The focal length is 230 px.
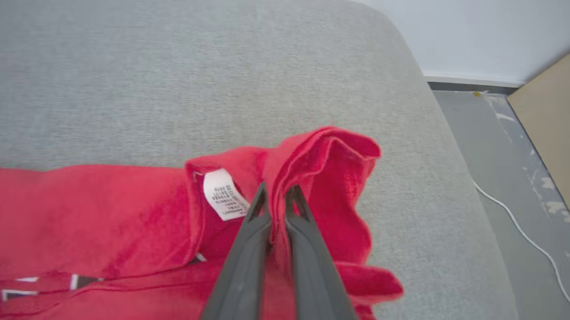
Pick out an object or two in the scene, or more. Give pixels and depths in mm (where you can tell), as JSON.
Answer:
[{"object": "white cable", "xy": [525, 233]}, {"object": "white care label", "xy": [223, 194], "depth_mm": 125}, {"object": "brown board", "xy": [557, 134]}]

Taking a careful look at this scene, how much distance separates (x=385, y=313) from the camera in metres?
0.166

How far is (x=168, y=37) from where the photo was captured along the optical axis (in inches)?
9.07

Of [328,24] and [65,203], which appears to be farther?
[328,24]

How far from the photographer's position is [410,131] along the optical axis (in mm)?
242

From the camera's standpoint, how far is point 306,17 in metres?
0.293

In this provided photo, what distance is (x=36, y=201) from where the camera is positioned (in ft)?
0.448

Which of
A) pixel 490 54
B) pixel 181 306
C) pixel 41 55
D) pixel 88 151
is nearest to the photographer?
pixel 181 306

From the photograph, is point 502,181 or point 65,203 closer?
point 65,203

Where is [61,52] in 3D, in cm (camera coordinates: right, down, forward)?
(-20.5, -9.9, 20.1)

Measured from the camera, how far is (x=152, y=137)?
0.589ft

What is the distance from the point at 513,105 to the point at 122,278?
1332mm

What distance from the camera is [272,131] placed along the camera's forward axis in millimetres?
202

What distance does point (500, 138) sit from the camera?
837 millimetres

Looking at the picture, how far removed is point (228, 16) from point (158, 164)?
0.197 meters

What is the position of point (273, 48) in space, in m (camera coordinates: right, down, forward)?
(-0.013, -0.122, 0.250)

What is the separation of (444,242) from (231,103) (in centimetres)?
22.5

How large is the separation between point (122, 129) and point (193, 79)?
0.074m
